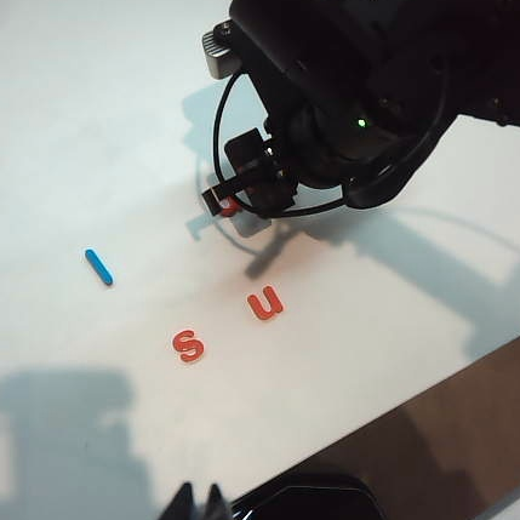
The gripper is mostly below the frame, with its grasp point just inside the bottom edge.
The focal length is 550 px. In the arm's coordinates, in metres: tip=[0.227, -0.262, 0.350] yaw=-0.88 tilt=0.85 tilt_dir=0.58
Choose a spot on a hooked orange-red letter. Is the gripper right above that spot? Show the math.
Hooked orange-red letter: pixel (187, 346)
Where the gripper would land: (180, 482)
Error right in the image ≈ -0.001 m
Error up in the image ≈ 0.097 m
Image right, in the arm's axes = (cos(yaw), sin(yaw)) = (cos(-0.88), sin(-0.88)) = (0.637, -0.771)
Image up, in the arm's axes = (-sin(yaw), cos(yaw)) = (0.771, 0.637)
Move = error right × image right + error up × image up = -0.001 × (0.637, -0.771) + 0.097 × (0.771, 0.637) = (0.074, 0.063) m
Goal = tip + move = (0.227, -0.262) + (0.074, 0.063) = (0.301, -0.199) m
Distance to move = √(0.074² + 0.063²) = 0.097 m
Lined up (within 0.02 m)? 0.097 ≥ 0.02, so no
